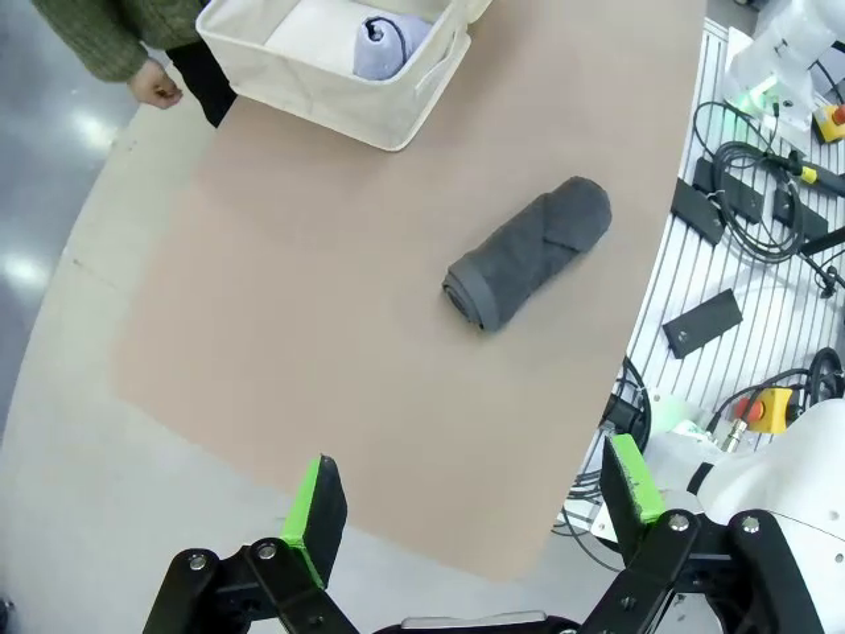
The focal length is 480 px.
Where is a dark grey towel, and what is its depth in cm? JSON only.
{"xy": [497, 276], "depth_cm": 46.6}
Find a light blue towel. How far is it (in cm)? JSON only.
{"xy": [388, 38], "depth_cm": 38.0}
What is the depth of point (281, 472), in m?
0.524
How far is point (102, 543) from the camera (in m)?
1.316
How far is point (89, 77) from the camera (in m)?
1.572
